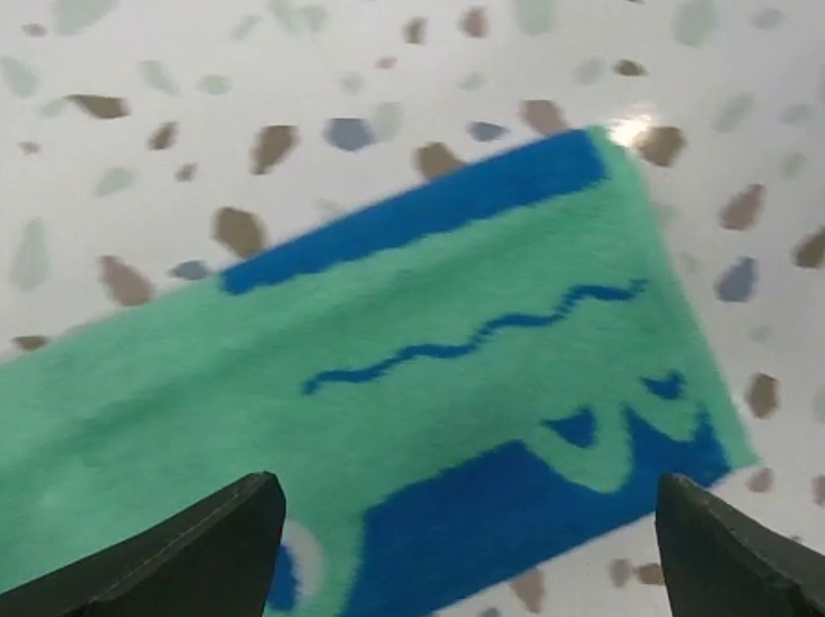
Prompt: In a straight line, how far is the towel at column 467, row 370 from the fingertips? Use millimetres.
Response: The gap from the gripper tips to the towel at column 467, row 370 is around 90 mm.

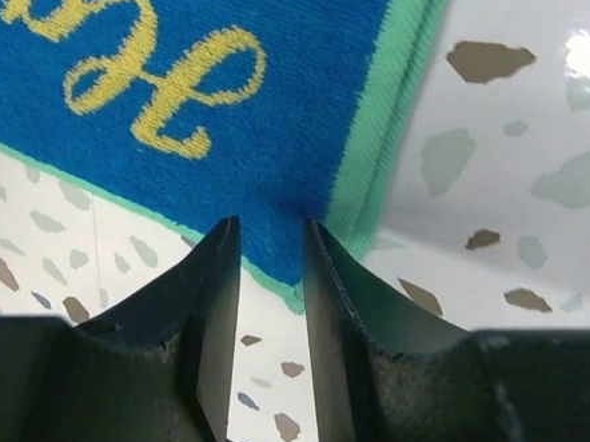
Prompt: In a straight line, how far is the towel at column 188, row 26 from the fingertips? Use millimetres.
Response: The gap from the gripper tips to the towel at column 188, row 26 is around 61 mm.

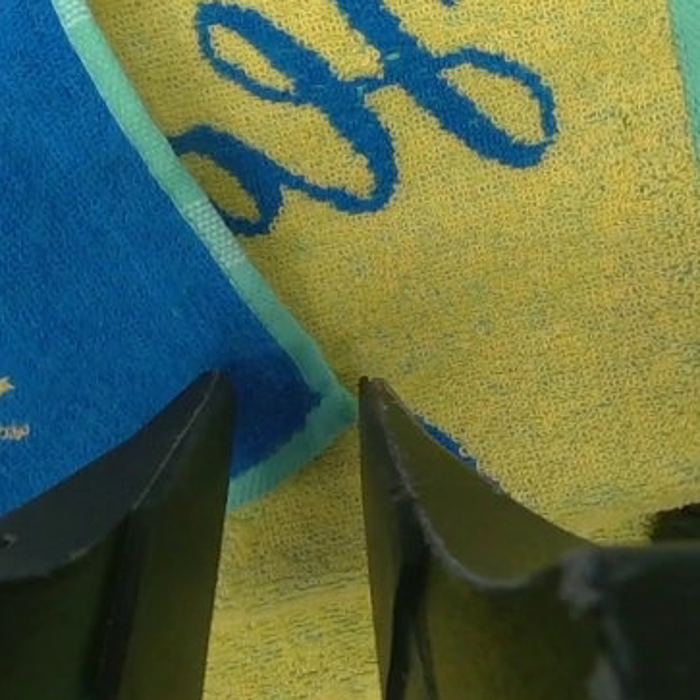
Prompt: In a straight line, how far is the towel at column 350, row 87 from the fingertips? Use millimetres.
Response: The gap from the gripper tips to the towel at column 350, row 87 is around 61 mm.

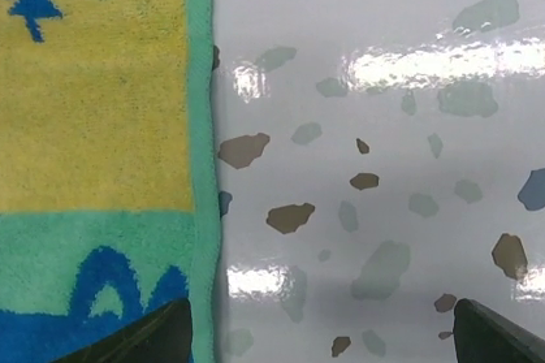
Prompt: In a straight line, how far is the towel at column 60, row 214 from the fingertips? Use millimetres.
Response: The gap from the gripper tips to the towel at column 60, row 214 is around 129 mm.

